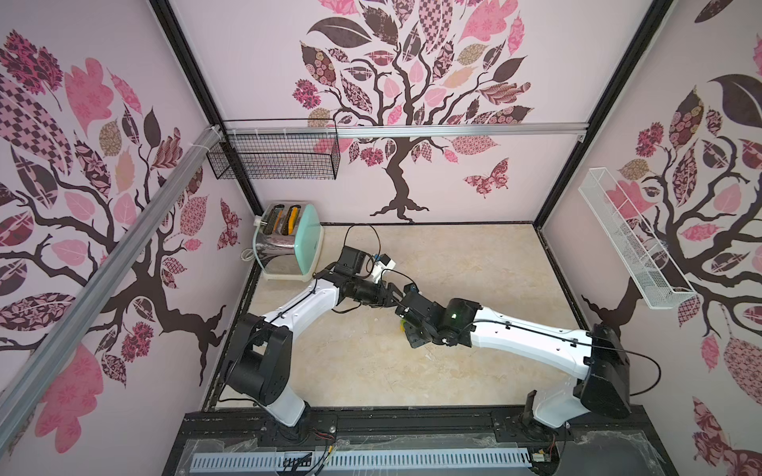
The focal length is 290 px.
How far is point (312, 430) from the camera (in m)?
0.745
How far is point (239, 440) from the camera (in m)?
0.739
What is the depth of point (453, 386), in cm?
82.4
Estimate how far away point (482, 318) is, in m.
0.522
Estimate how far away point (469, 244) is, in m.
1.170
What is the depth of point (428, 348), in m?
0.897
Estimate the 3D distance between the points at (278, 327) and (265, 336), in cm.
4.2
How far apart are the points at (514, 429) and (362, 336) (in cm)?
48.7
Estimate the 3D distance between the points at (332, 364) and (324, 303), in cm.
35.8
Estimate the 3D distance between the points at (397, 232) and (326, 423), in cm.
73.6
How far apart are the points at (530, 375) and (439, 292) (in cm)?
36.9
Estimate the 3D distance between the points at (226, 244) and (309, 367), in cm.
50.6
